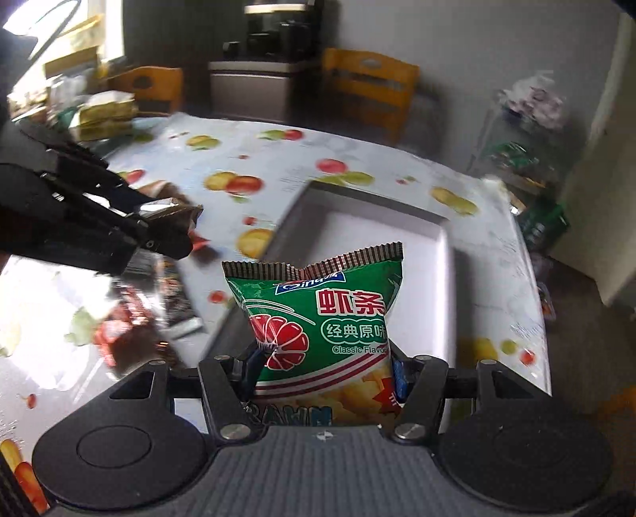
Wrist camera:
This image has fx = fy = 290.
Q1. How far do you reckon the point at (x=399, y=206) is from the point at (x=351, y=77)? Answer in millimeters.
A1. 1120

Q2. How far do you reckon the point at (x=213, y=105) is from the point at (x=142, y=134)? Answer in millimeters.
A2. 717

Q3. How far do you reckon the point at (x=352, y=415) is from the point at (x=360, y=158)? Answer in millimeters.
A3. 515

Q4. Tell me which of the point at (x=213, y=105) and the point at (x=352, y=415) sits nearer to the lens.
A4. point at (x=352, y=415)

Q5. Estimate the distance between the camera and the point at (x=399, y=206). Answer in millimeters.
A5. 376

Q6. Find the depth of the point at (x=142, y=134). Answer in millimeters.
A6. 564

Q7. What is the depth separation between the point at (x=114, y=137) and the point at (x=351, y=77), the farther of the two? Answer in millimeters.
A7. 578

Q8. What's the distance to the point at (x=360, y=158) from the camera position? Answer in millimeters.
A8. 535

